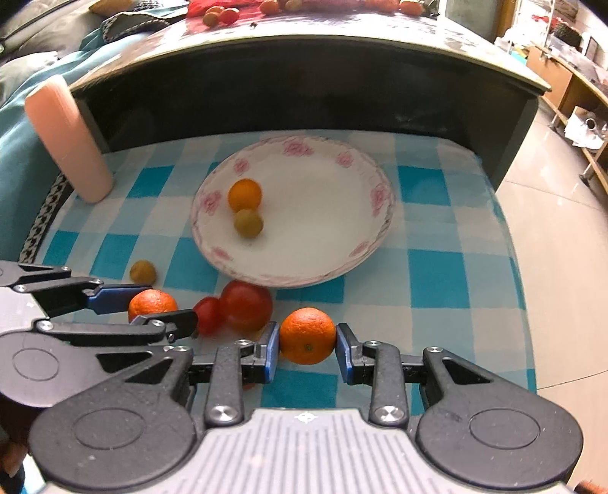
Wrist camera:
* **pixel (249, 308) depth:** 7.8 in
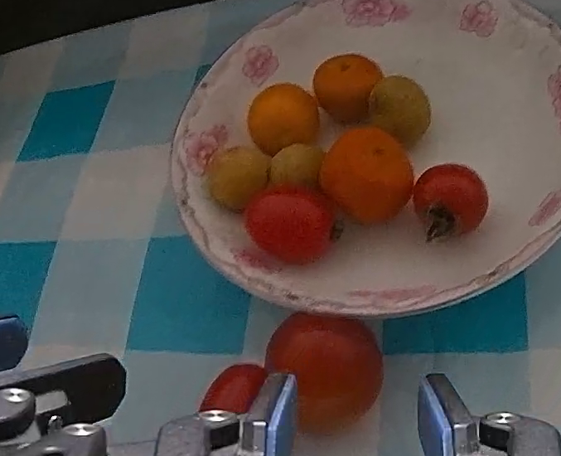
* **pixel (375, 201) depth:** 9.1 in
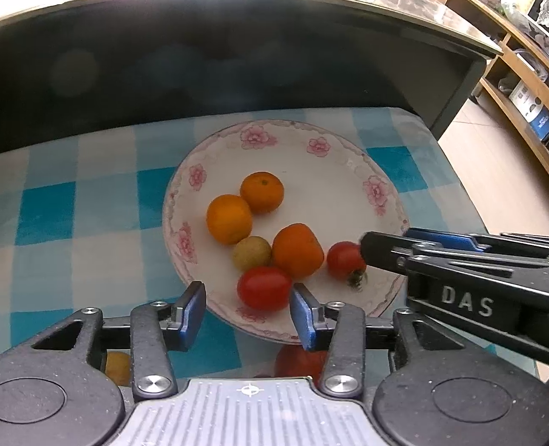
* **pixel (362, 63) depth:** 11.0 in
